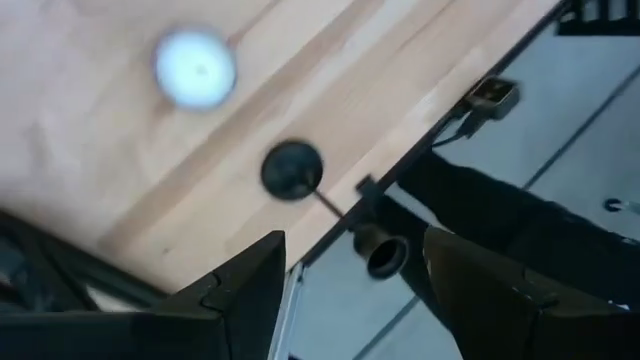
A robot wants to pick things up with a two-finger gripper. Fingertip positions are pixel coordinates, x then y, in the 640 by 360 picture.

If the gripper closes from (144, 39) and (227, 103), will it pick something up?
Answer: Yes

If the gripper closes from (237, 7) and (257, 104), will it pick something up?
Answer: No

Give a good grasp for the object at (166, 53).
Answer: [[163, 107], [223, 28]]

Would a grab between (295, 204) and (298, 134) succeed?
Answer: Yes

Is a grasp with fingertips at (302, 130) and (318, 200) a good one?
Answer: No

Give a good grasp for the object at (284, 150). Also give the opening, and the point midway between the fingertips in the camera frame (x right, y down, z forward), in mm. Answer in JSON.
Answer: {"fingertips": [[285, 132], [298, 206]], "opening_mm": 87, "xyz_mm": [-32, -12, 345]}

